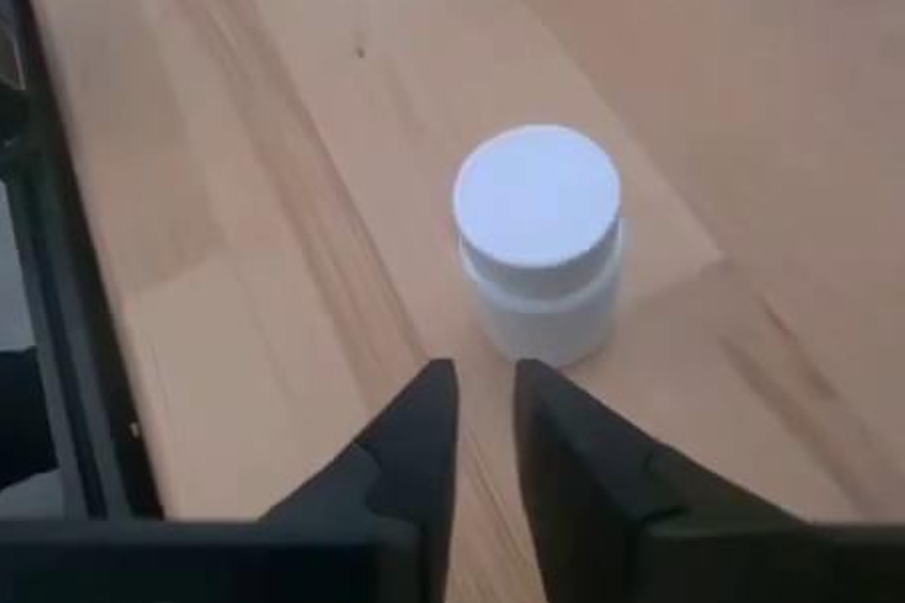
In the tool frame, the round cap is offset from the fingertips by 1.3 centimetres to the right, 2.9 centimetres up and 4.3 centimetres forward.
